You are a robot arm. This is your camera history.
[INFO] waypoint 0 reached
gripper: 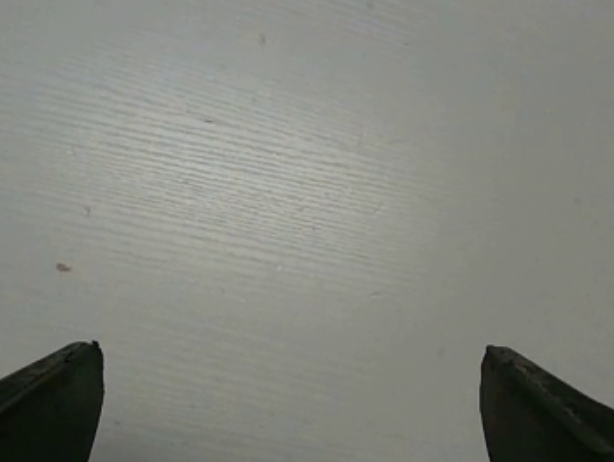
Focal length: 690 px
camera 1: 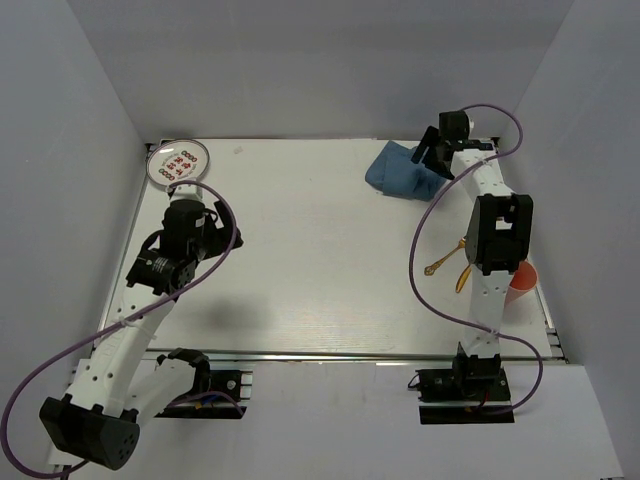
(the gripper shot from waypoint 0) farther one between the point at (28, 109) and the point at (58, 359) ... the point at (28, 109)
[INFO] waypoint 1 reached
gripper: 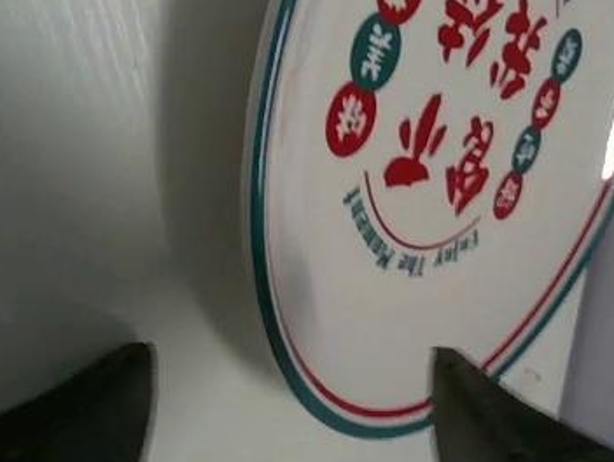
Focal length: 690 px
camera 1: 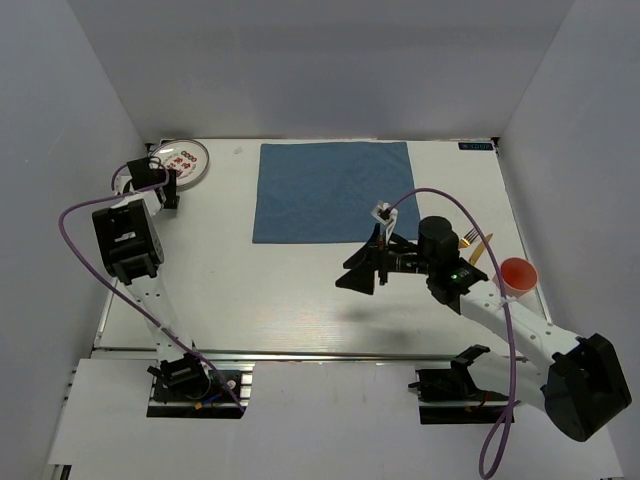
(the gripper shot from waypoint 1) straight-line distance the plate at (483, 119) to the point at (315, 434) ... 11.0 cm
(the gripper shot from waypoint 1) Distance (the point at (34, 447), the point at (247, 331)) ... 8.6 cm
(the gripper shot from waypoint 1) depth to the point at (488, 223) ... 23.7 cm
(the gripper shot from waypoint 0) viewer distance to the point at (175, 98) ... 34.7 cm
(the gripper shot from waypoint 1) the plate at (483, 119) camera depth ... 21.2 cm
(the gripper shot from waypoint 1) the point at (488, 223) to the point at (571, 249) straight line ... 7.7 cm
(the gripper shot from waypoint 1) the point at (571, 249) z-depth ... 29.5 cm
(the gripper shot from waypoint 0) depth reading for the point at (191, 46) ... 35.2 cm
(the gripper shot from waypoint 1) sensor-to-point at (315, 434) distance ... 21.0 cm
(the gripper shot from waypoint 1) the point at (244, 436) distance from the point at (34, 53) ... 11.5 cm
